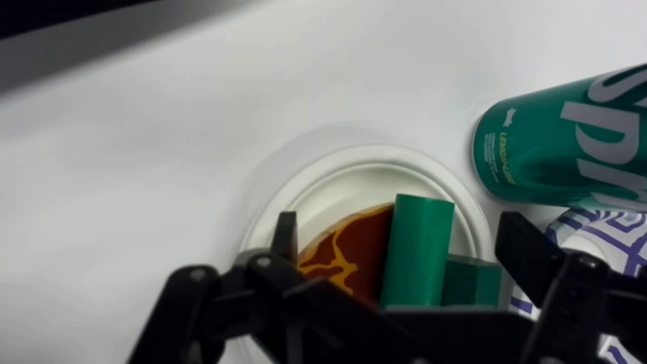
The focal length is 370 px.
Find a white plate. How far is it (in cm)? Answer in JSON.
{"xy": [374, 154], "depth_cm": 19.9}
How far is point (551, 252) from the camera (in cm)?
12.6
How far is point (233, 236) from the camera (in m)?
0.19
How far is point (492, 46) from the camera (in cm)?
23.7
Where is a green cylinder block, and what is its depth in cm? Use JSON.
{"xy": [419, 248], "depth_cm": 18.0}
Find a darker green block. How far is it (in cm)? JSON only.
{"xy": [472, 283], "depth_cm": 18.6}
